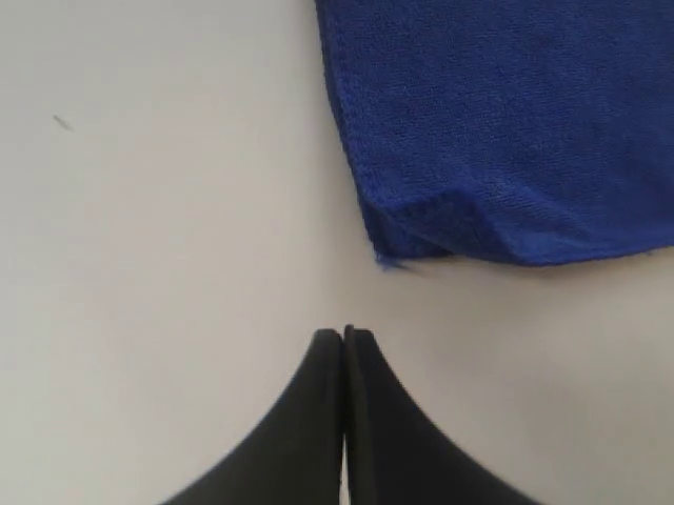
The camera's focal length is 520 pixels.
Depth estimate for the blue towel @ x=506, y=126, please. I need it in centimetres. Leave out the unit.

19.7

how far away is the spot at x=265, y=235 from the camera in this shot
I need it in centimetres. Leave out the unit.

18.7

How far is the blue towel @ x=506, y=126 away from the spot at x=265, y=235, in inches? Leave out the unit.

3.9

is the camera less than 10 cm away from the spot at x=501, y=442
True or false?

false

